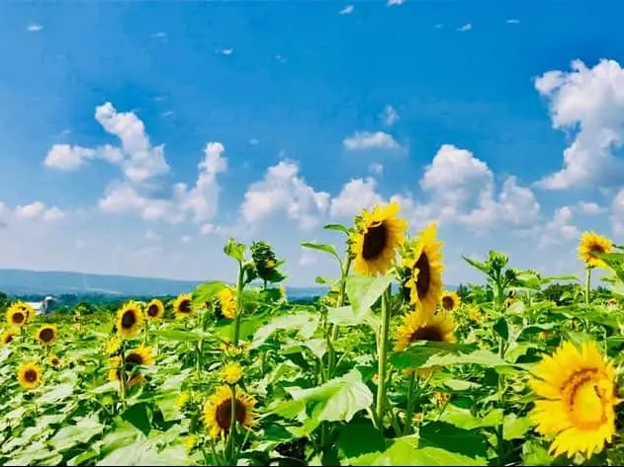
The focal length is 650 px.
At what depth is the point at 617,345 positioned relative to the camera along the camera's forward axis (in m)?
2.90

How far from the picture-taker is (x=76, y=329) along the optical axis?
32.0ft

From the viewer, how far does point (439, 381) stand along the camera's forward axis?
8.67ft

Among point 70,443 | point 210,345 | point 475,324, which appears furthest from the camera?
point 475,324

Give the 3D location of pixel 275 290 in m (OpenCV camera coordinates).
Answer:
(-0.20, 0.32, 3.66)

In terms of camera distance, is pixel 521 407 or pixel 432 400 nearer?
pixel 521 407

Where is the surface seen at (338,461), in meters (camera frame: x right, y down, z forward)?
(0.08, 0.72, 2.03)

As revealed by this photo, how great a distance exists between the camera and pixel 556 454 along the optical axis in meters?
1.60

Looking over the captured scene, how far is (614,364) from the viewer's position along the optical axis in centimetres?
173

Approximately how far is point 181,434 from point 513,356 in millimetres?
1486

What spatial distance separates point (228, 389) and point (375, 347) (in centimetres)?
71

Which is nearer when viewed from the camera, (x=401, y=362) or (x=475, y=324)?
(x=401, y=362)

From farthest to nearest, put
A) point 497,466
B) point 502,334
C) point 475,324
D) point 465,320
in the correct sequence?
point 475,324
point 465,320
point 502,334
point 497,466

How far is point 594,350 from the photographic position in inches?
63.3

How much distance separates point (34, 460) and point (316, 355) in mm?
1163

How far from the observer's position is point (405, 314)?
2675mm

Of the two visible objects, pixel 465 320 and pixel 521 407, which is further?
pixel 465 320

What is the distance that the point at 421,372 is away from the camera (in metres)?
2.58

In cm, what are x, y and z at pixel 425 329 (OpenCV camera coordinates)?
(46, 39, 262)

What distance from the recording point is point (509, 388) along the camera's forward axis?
2.87 metres

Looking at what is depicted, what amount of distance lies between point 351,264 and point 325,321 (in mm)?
264

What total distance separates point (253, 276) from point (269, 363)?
98 centimetres

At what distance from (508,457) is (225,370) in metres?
1.13
